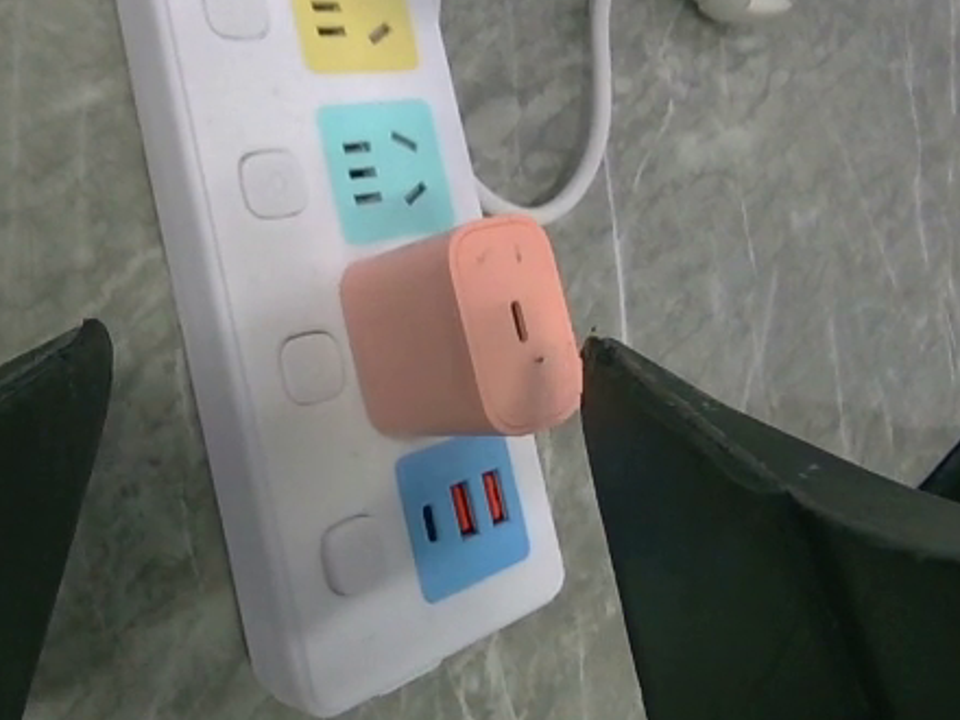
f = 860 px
(1) To reach the white power strip, which way would the salmon plug need to slide across the image, right or left?
Solution: left
(2) Relative to the photo, should the salmon plug be pushed down or up so it arrives at the white power strip?
Solution: up
